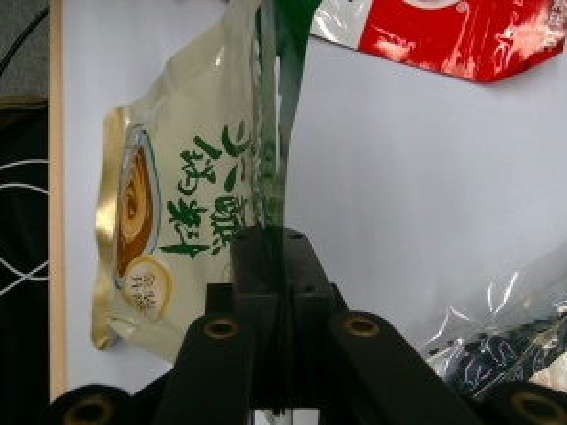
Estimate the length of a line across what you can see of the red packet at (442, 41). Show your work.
True size ≈ 11.7 cm
Edge pixels: (332, 41), (564, 41)
Size in the image = 564 - 332 = 232 px
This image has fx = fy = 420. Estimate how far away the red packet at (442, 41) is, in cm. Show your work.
Distance from the camera = focal length * true size / size in the image = 420 * 11.7 / 232 = 21.2 cm
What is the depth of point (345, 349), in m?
0.065
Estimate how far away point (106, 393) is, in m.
0.058
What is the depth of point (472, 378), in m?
0.181
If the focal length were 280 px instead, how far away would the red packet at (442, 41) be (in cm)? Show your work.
Distance from the camera = focal length * true size / size in the image = 280 * 11.7 / 232 = 14.1 cm
